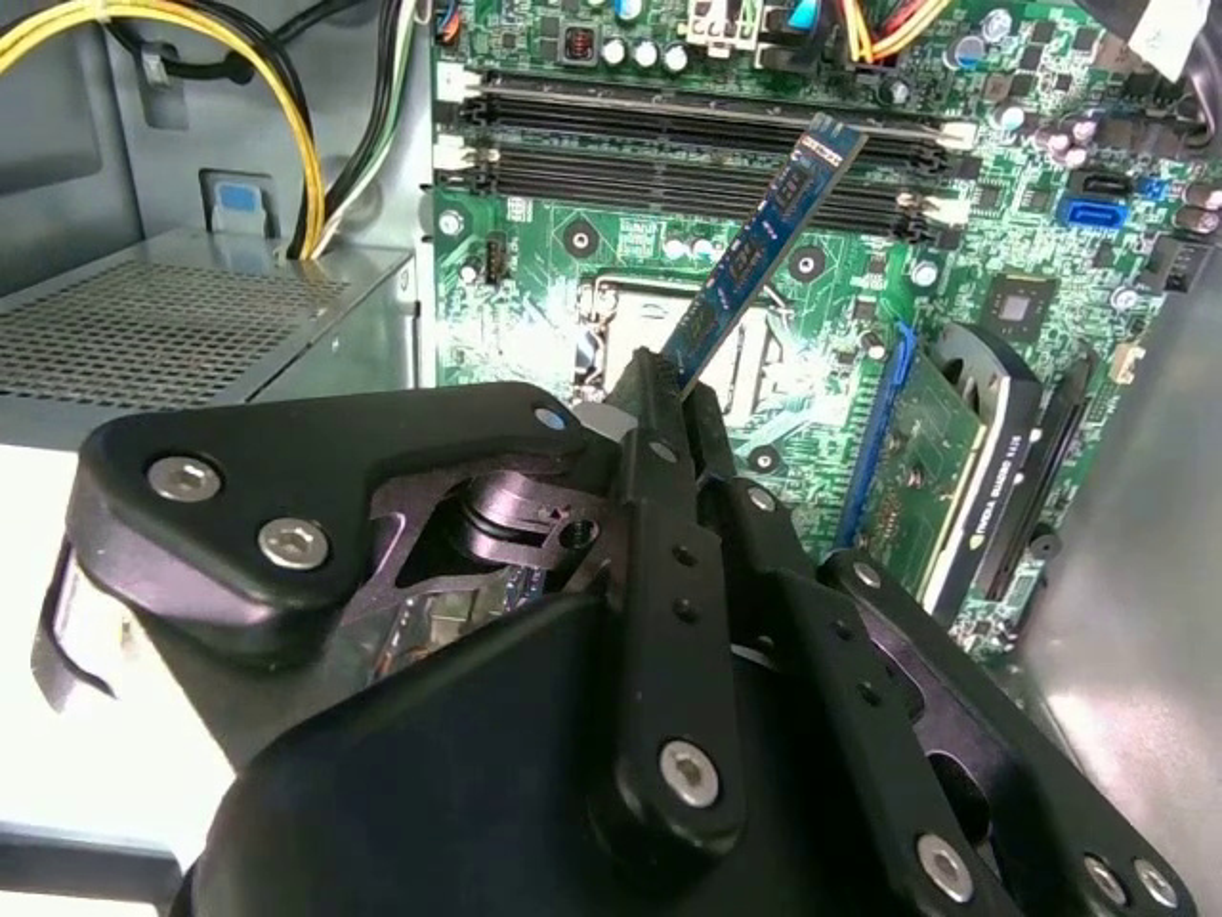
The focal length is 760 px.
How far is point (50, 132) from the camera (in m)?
0.223
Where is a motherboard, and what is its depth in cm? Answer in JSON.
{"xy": [927, 371], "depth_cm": 23.4}
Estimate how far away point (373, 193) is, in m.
0.258
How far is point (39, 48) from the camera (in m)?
0.216
